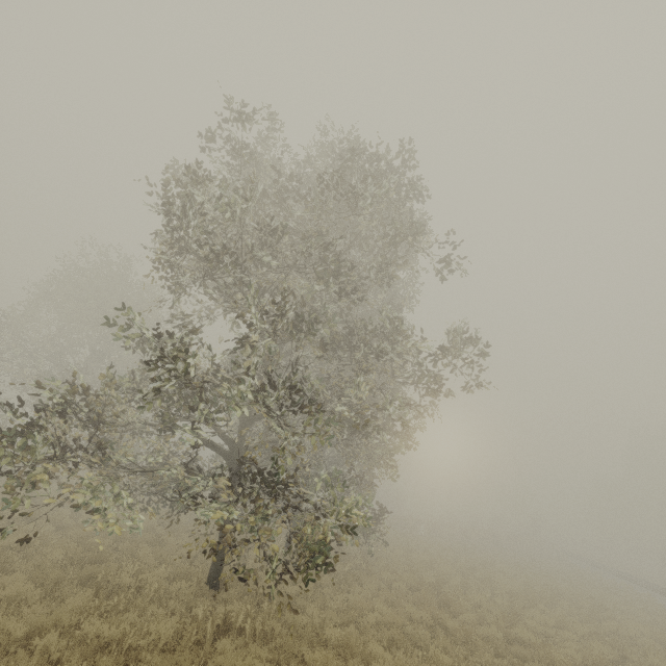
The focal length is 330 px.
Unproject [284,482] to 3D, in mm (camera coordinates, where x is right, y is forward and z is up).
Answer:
(-1089, 7496, -3362)

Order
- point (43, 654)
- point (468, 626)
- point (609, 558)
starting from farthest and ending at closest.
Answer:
1. point (609, 558)
2. point (468, 626)
3. point (43, 654)

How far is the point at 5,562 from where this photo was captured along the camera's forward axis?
8531 millimetres

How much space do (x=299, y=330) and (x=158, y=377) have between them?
3472 mm

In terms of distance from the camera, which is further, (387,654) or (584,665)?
(584,665)

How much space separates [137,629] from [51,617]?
170cm

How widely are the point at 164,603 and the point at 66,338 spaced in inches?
943

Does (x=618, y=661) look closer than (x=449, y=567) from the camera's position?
Yes

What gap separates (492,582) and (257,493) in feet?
54.5

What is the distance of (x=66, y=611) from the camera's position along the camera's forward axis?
6723 mm

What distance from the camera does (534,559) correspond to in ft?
99.3

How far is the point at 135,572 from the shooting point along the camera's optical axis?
944 cm

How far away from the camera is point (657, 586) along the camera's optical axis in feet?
86.7

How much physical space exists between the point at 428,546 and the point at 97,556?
899 inches

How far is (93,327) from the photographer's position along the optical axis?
941 inches

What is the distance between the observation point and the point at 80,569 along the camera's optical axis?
9102mm

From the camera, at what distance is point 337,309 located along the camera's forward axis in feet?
53.4

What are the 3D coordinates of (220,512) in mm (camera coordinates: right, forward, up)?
(-2279, 6723, -3624)

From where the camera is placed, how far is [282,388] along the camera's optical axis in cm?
607

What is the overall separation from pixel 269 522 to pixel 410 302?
11311mm

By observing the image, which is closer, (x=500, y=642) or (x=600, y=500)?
(x=500, y=642)

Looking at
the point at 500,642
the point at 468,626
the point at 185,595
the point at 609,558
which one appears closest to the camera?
the point at 185,595
